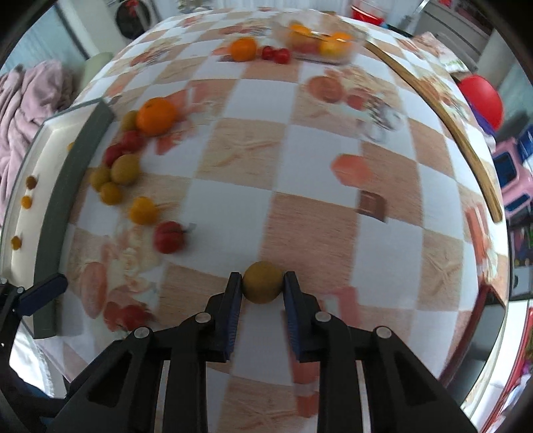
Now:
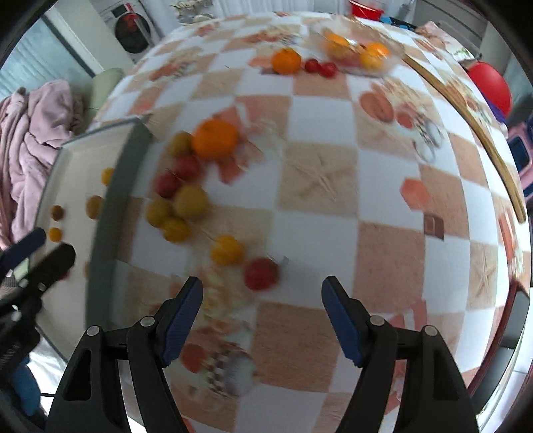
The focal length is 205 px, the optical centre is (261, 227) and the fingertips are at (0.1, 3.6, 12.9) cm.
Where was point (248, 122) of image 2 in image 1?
[192, 102]
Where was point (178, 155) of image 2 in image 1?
[126, 130]
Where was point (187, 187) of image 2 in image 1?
[123, 157]
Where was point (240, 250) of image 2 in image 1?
[153, 213]
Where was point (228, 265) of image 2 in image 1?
[145, 228]
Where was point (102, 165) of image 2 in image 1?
[69, 140]
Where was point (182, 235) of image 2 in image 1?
[114, 199]
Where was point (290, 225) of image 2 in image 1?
[205, 192]
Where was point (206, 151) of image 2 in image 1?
[145, 125]
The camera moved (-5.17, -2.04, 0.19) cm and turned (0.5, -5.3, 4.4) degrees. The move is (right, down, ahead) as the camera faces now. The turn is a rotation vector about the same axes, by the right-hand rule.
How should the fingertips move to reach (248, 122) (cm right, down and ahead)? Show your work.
Same point in image 1: (192, 102)
Lens distortion: too large to triangulate
Depth by eye ~ 18.1 cm
Right of the camera ~ -1.3 cm
Down from the camera ~ -10.2 cm
From the fingertips = (right, down, depth) - fingertips = (-1.3, -10.2, 18.1) - (0.1, 3.6, 12.9) = (-1.4, -13.8, 5.2) cm
Between the fingers? no
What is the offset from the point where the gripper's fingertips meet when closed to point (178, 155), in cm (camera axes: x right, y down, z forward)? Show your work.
Same point in image 1: (126, 130)
Lens distortion: too large to triangulate
Depth by eye ~ 16.9 cm
Right of the camera ~ -7.6 cm
Down from the camera ~ -6.6 cm
From the fingertips = (right, down, depth) - fingertips = (-7.6, -6.6, 16.9) - (0.1, 3.6, 12.9) = (-7.7, -10.2, 4.0) cm
Between the fingers? no
